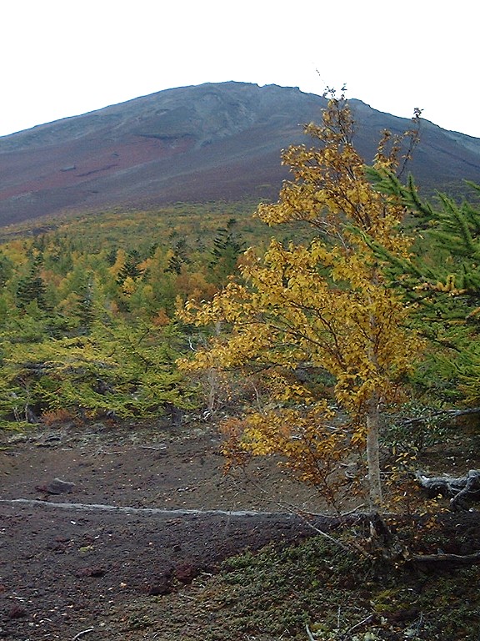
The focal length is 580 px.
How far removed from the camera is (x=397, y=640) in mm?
4234

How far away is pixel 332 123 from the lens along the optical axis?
533cm

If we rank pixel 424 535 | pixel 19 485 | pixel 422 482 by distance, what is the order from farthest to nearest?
pixel 19 485
pixel 422 482
pixel 424 535

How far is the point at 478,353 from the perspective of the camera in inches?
178

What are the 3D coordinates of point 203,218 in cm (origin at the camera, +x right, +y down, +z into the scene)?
(-254, -717, 4091)

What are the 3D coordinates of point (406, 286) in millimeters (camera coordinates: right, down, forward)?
(1008, -205, 3531)

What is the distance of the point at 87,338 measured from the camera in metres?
15.0

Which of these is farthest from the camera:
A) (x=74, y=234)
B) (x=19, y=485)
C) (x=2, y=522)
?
(x=74, y=234)

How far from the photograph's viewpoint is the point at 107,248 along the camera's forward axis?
32562 mm

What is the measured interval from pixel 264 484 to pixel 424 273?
285 inches

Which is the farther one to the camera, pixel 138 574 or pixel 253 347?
pixel 138 574

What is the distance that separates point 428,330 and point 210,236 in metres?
28.7

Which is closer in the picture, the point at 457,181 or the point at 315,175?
the point at 315,175

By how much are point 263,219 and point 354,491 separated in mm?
2578

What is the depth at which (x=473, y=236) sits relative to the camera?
3.71 meters

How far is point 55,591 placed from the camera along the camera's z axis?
19.4 feet

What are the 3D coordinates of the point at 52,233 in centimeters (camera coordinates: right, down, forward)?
(-1366, -633, 4234)

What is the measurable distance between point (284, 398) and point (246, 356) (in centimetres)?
49

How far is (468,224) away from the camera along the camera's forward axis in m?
3.42

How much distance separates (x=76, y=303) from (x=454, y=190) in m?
37.6

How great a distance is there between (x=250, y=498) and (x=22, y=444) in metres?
7.27

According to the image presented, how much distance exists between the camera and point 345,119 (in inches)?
208

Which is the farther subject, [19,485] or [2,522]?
[19,485]
